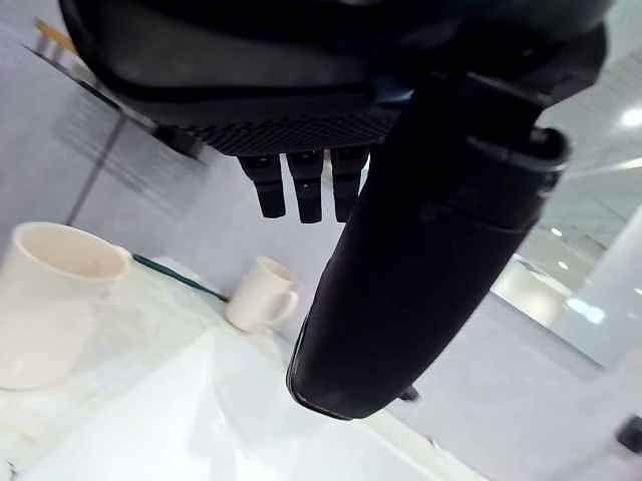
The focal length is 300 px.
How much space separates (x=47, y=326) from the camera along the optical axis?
215 millimetres

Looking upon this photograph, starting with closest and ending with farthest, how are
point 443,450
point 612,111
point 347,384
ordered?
point 347,384, point 612,111, point 443,450

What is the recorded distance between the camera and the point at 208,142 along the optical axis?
2.71 inches

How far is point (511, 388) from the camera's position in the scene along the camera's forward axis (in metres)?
0.541

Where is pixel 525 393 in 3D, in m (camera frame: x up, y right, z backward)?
(-0.246, 0.335, -0.541)

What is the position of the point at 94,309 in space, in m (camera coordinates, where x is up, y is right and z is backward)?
(-0.044, -0.193, -0.243)

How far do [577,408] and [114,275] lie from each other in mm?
723

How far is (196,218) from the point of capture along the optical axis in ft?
1.803

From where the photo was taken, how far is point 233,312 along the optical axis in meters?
0.487

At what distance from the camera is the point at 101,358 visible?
0.313 metres

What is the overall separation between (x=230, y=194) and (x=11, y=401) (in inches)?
15.29

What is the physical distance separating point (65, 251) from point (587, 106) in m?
0.708

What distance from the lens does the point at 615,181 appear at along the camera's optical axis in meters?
0.492

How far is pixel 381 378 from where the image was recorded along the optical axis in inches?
2.59

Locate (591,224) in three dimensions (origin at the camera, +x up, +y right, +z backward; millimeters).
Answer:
(49, 421, -501)

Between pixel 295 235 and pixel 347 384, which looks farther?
pixel 295 235

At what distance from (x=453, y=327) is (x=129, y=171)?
2.132ft

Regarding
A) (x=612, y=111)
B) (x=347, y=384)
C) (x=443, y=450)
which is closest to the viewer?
(x=347, y=384)

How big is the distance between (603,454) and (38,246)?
2.825 feet

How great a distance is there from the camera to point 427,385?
54.9cm

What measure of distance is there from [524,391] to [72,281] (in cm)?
65.4

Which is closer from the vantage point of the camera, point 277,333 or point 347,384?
point 347,384
